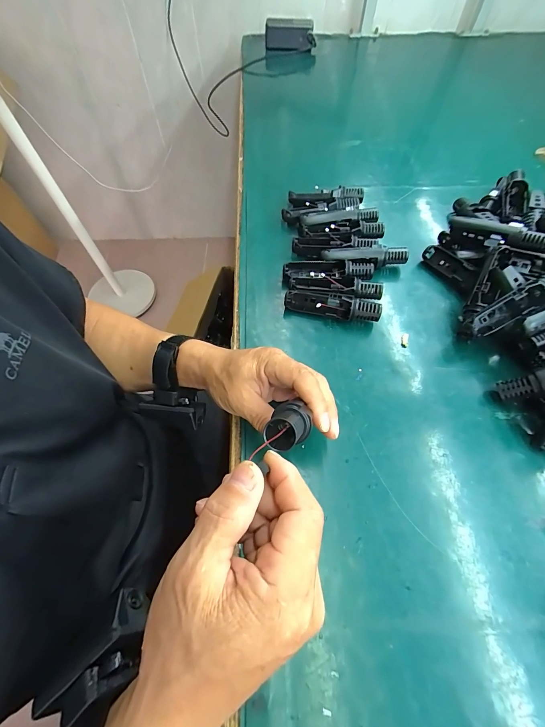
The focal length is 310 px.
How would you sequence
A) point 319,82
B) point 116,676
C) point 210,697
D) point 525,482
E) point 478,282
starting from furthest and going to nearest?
point 319,82
point 478,282
point 525,482
point 116,676
point 210,697

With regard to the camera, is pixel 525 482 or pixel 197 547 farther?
pixel 525 482

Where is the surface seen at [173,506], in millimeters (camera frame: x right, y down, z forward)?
(-121, 175, 376)

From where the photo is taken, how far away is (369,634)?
250mm

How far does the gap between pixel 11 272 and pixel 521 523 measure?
0.489 meters

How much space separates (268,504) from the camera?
0.186m

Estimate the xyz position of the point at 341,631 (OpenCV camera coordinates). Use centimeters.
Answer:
(5.6, 21.8, 25.0)

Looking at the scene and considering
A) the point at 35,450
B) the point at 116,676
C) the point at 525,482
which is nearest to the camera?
the point at 116,676

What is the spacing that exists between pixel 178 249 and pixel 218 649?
1728 mm

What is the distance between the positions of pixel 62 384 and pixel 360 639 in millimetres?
314

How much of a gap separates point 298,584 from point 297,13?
124.5 cm

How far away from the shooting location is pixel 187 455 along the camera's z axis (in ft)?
1.451

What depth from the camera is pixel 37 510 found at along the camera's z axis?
0.690 feet

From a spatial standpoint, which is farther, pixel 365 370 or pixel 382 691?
pixel 365 370

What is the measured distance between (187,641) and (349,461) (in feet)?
0.726

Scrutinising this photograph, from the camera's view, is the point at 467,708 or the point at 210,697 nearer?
the point at 210,697

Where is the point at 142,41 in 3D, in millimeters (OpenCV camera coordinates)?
(-422, -1047, 1002)

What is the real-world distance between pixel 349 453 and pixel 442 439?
0.103 meters

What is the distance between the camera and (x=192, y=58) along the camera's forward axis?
0.974 m

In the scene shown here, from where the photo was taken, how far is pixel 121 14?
0.962 metres

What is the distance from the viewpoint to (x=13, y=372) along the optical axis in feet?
0.669

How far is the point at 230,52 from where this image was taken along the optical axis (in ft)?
3.005

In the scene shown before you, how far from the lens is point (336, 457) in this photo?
1.054ft
